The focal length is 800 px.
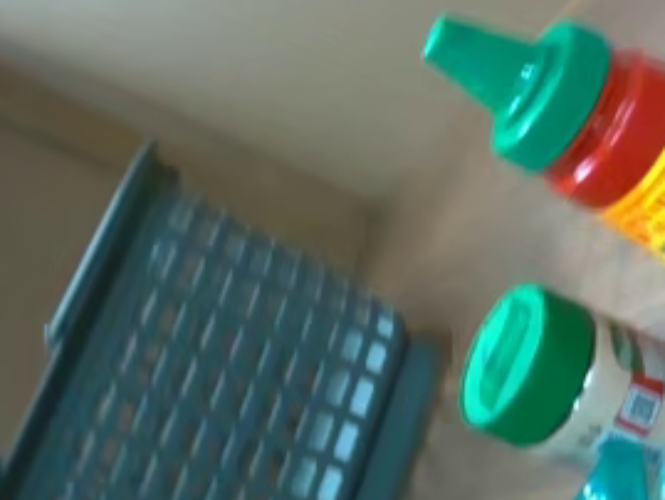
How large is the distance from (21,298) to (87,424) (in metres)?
0.53

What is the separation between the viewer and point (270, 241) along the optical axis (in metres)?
0.61

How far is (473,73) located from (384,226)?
816mm

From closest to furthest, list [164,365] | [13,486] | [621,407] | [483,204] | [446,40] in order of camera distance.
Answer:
[446,40]
[621,407]
[13,486]
[164,365]
[483,204]

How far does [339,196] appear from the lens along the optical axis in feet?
3.71

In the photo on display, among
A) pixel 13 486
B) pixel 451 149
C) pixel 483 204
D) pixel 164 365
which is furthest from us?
pixel 451 149

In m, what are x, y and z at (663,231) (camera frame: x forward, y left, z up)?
(0.216, -0.090, 0.005)

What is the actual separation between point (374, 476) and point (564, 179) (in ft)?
1.41

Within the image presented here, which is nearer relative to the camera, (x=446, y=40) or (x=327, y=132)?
(x=446, y=40)

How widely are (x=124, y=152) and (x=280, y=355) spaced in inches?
23.26

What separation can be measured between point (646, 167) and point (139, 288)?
42.2 cm

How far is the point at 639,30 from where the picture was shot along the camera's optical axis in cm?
54.4

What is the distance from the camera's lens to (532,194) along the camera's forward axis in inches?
23.78

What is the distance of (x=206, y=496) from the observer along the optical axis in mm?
555

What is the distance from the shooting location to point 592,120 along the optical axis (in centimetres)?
20.4

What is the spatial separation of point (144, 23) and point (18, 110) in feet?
0.80

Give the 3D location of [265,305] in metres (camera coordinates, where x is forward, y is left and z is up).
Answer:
(0.597, 0.049, -0.042)

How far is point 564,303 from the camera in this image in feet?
1.04

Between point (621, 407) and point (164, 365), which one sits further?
point (164, 365)

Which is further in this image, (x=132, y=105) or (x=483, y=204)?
(x=132, y=105)

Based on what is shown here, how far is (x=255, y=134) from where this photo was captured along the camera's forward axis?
108.5cm

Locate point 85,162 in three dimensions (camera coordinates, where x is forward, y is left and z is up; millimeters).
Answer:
(1077, 325, 115)

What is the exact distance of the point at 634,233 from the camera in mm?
223
